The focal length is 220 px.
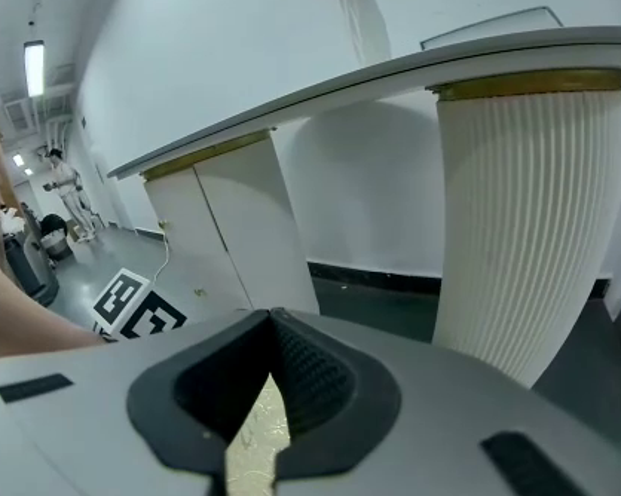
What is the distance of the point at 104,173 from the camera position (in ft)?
6.738

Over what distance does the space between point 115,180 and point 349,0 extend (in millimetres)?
2935

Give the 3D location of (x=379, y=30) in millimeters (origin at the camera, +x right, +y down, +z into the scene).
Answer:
(132, -344, 264)

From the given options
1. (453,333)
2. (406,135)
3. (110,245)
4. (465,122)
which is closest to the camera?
(465,122)

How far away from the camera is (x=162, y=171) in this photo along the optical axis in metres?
0.407

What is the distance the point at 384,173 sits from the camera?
0.725m

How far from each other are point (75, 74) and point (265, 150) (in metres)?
3.406

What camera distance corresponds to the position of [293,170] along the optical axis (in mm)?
870

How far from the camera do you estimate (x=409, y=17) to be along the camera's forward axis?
408 millimetres

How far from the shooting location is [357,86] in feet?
0.589

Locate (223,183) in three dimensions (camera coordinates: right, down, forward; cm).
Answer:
(-19.0, -13.9, 45.5)

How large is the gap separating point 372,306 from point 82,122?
386.2 centimetres

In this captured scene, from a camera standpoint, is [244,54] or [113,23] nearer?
[244,54]

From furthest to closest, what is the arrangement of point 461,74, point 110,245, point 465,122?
point 110,245, point 465,122, point 461,74

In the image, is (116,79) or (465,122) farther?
(116,79)

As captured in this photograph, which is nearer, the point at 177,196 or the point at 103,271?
the point at 177,196

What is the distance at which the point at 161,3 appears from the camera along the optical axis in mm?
575

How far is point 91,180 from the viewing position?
2.561 meters

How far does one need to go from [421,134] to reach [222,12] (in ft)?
2.976

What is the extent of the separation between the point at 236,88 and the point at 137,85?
0.981 m

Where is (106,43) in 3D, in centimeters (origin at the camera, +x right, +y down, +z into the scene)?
(-160.9, -159.3, 86.9)

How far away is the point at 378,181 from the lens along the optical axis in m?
0.752

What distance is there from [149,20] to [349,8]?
1.366 metres
